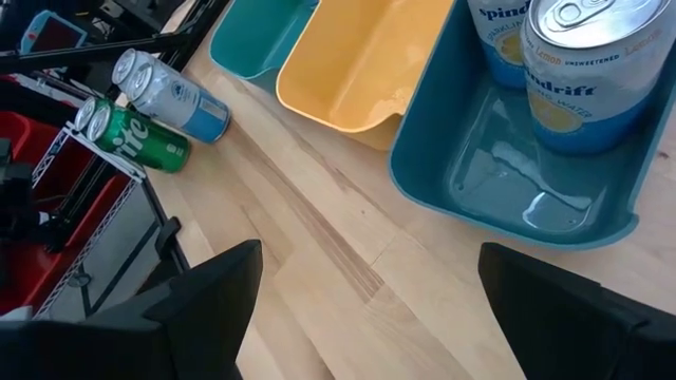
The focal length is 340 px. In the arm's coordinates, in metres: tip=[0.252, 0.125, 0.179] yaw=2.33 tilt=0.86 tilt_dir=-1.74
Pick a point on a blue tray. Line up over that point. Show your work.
Blue tray: pixel (472, 167)
Where the gripper would land: (496, 277)
Error right in the image: about -0.008 m
Error up in the image: about 0.090 m
Image right, in the arm's axes = (cos(yaw), sin(yaw)) = (cos(2.33), sin(2.33)) = (-0.688, 0.725)
Image up, in the arm's axes = (-sin(yaw), cos(yaw)) = (-0.725, -0.688)
Move = error right * image right + error up * image up = -0.008 * (-0.688, 0.725) + 0.090 * (-0.725, -0.688) = (-0.060, -0.068) m
Goal = tip + move = (0.252, 0.125) + (-0.060, -0.068) = (0.192, 0.057) m
Distance to move = sqrt((-0.060)^2 + (-0.068)^2) = 0.091 m
Lined up to begin with (within 0.02 m)? 0.091 >= 0.02, so no
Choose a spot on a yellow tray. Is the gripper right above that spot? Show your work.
Yellow tray: pixel (353, 68)
Where the gripper would land: (496, 277)
Error right in the image: about -0.123 m
Error up in the image: about 0.234 m
Image right, in the arm's axes = (cos(yaw), sin(yaw)) = (cos(2.33), sin(2.33)) = (-0.688, 0.725)
Image up, in the arm's axes = (-sin(yaw), cos(yaw)) = (-0.725, -0.688)
Move = error right * image right + error up * image up = -0.123 * (-0.688, 0.725) + 0.234 * (-0.725, -0.688) = (-0.085, -0.250) m
Goal = tip + move = (0.252, 0.125) + (-0.085, -0.250) = (0.167, -0.125) m
Distance to move = sqrt((-0.085)^2 + (-0.250)^2) = 0.264 m
Lined up (within 0.02 m)? 0.264 >= 0.02, so no
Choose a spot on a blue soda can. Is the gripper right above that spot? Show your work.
Blue soda can: pixel (167, 98)
Where the gripper would land: (496, 277)
Error right in the image: about -0.333 m
Error up in the image: about 0.219 m
Image right, in the arm's axes = (cos(yaw), sin(yaw)) = (cos(2.33), sin(2.33)) = (-0.688, 0.725)
Image up, in the arm's axes = (-sin(yaw), cos(yaw)) = (-0.725, -0.688)
Move = error right * image right + error up * image up = -0.333 * (-0.688, 0.725) + 0.219 * (-0.725, -0.688) = (0.070, -0.392) m
Goal = tip + move = (0.252, 0.125) + (0.070, -0.392) = (0.322, -0.267) m
Distance to move = sqrt(0.070^2 + (-0.392)^2) = 0.398 m
Lined up (within 0.02 m)? 0.398 >= 0.02, so no
